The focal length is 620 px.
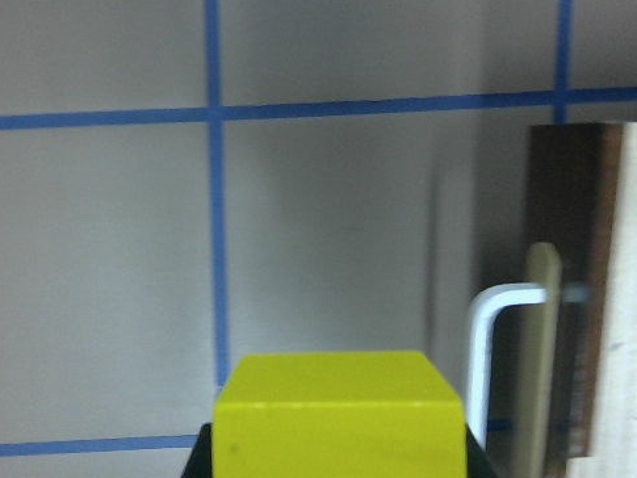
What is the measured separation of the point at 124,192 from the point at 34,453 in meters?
0.209

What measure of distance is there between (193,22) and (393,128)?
14.7 cm

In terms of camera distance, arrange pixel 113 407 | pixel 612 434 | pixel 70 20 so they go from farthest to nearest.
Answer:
pixel 113 407
pixel 70 20
pixel 612 434

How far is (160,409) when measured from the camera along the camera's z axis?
44.4cm

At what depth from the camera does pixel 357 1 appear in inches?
15.42

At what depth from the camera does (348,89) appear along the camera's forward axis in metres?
0.402

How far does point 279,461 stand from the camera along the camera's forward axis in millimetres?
131

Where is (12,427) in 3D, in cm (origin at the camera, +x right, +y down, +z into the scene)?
(-22.4, 13.8, 44.2)

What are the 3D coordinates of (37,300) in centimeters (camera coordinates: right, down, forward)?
(-19.7, 4.3, 42.2)

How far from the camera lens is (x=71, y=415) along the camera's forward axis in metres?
0.442

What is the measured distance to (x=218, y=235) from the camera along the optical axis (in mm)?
417

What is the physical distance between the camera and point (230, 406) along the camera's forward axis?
0.432 ft

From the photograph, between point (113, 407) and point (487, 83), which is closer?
point (487, 83)

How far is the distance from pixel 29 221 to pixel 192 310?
126 millimetres

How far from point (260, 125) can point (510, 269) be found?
19.8 cm

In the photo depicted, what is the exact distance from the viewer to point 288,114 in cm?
40.3

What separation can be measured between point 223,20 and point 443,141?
0.163 meters

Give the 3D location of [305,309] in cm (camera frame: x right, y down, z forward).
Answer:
(-0.9, 4.9, 43.2)

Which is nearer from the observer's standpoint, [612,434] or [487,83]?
[612,434]

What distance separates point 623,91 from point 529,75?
63mm

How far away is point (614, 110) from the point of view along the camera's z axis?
1.357ft

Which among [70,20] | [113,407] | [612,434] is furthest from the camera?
[113,407]

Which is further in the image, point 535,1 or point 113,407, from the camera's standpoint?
point 113,407
